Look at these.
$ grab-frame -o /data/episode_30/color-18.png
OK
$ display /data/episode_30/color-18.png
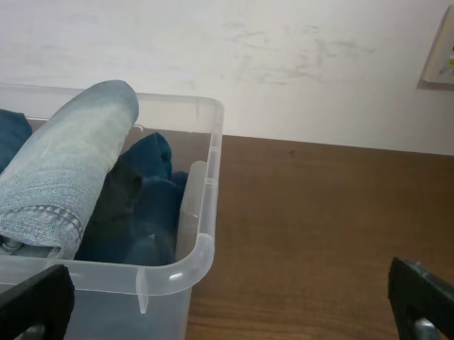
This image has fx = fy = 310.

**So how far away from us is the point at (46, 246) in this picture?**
149 millimeters

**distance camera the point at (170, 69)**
577 millimeters

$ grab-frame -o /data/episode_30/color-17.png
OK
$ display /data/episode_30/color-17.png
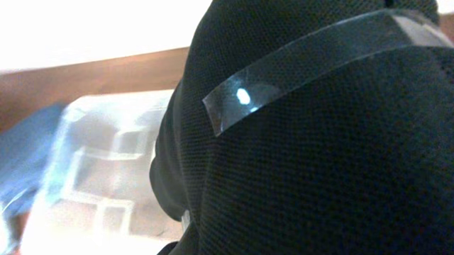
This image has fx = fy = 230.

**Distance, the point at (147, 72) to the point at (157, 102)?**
234 millimeters

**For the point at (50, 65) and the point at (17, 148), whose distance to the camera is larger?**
the point at (50, 65)

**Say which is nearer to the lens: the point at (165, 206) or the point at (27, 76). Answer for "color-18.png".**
the point at (165, 206)

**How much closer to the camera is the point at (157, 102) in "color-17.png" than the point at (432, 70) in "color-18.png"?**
136 millimeters

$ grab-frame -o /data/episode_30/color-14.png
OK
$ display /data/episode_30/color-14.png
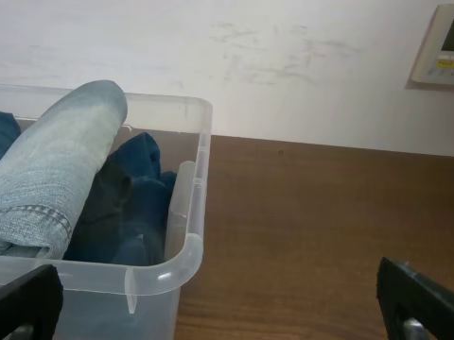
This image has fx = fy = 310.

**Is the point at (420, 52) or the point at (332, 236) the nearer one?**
the point at (332, 236)

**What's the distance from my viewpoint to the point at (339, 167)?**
569 millimeters

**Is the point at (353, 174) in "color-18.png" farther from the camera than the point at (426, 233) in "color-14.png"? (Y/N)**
Y

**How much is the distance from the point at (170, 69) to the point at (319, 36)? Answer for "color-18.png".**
274 millimeters

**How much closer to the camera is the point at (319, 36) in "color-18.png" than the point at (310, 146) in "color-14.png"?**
98 millimeters

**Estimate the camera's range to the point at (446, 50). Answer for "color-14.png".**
545 millimeters

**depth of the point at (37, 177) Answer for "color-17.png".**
512 millimeters

